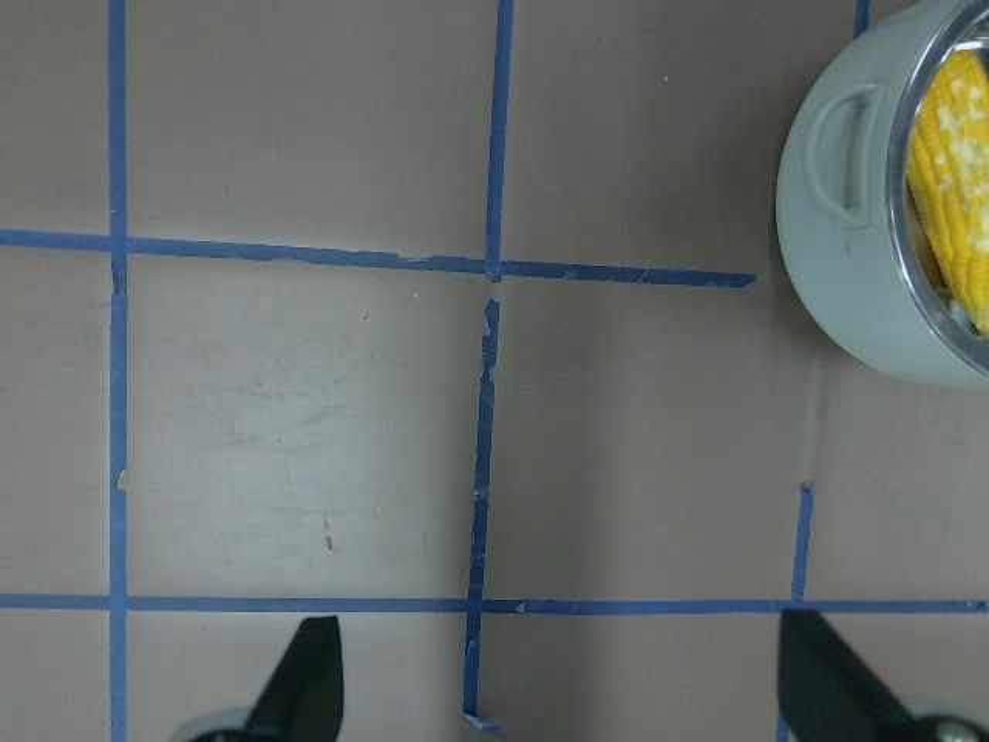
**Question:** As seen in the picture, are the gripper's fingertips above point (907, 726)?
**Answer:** yes

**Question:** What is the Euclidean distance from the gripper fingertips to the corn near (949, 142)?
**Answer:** 39.4 centimeters

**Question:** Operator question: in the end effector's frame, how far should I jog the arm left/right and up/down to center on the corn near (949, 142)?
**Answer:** 24.1 centimeters right / 16.0 centimeters up

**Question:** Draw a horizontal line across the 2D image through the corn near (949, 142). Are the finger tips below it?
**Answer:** yes

